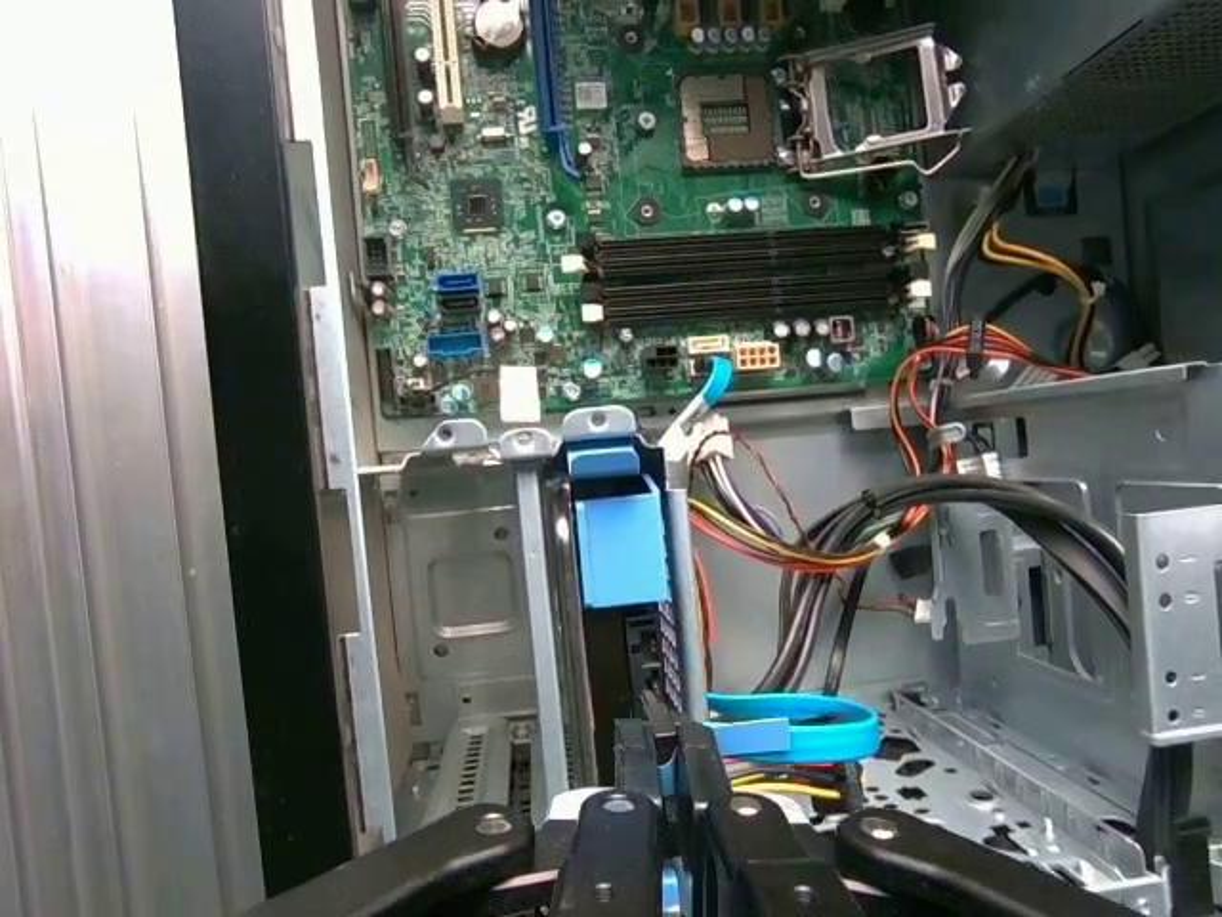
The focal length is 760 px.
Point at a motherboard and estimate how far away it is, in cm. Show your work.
Pixel: (596, 220)
Edge pixels: (359, 210), (921, 210)
Size in the image = 921 − 359 = 562 px
True size ≈ 25.1 cm
Distance from the camera = focal length × true size ÷ size in the image = 760 × 25.1 ÷ 562 = 33.9 cm
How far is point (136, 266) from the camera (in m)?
0.329
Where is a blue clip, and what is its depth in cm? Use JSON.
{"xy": [760, 726], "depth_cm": 17.2}
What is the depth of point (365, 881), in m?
0.092
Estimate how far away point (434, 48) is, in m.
0.316
